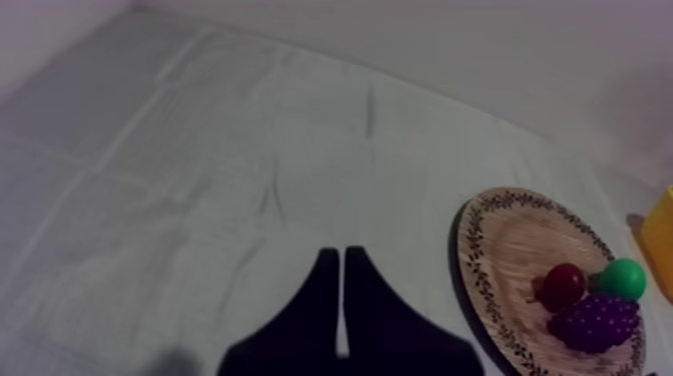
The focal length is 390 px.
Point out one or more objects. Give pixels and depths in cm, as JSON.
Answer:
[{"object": "board", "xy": [500, 250], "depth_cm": 40.7}, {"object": "basket", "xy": [662, 240], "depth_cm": 49.7}]

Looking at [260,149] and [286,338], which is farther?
[260,149]

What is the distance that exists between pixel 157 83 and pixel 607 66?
0.757 metres

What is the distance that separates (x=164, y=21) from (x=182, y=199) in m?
0.420

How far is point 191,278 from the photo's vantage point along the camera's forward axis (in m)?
0.305

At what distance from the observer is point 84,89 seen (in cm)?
42.7

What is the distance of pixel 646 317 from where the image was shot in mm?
400

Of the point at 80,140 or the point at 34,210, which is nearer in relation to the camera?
the point at 34,210

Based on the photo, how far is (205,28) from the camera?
1.988 feet

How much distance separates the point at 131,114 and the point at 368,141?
30.3cm

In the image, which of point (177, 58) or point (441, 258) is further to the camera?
point (177, 58)

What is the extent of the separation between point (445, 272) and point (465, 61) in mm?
408

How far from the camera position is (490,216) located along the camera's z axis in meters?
0.442

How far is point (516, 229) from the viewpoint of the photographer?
44.6cm

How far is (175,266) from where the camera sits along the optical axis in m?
0.307

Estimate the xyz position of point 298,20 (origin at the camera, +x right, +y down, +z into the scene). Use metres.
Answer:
(-0.064, -0.290, 0.611)

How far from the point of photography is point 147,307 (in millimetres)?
273

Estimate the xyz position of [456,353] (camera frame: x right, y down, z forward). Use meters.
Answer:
(0.022, 0.030, 0.065)
